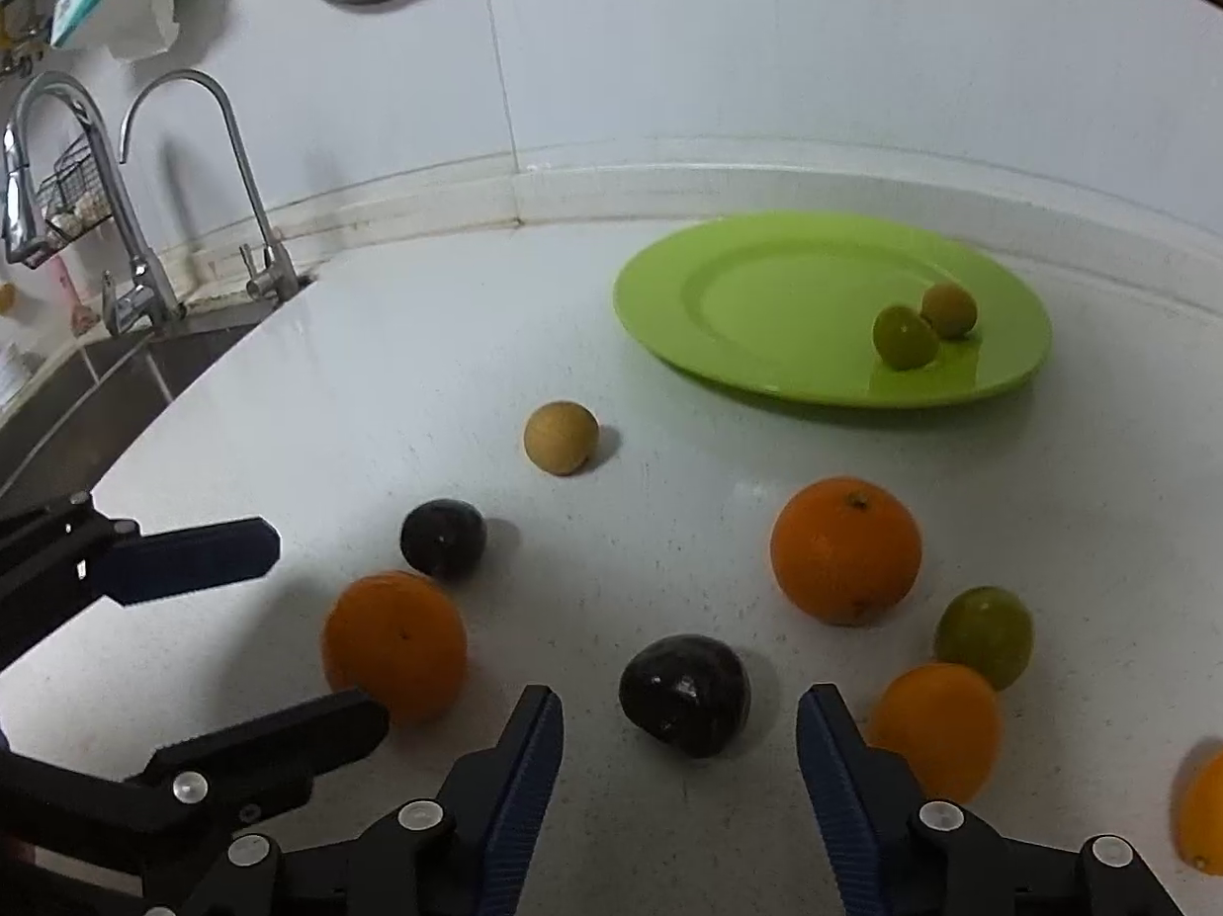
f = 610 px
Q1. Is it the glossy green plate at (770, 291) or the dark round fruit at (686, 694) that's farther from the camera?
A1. the glossy green plate

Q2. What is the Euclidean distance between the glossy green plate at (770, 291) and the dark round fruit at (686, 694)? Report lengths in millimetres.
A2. 236mm

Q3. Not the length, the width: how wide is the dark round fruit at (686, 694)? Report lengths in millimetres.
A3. 29mm

